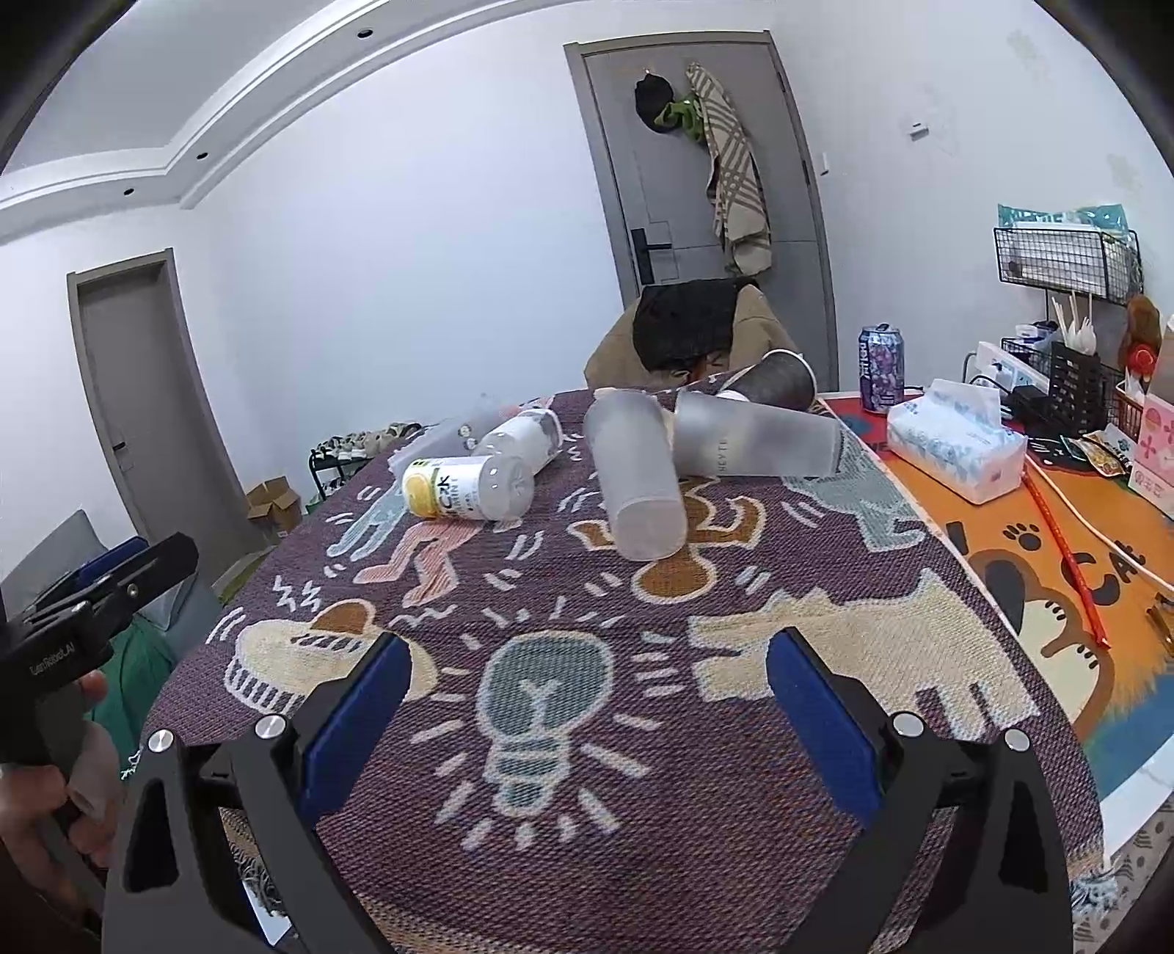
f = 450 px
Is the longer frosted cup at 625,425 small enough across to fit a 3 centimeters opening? Nope
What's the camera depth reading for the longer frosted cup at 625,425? The depth is 40.4 centimeters.
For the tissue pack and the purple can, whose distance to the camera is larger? I think the purple can.
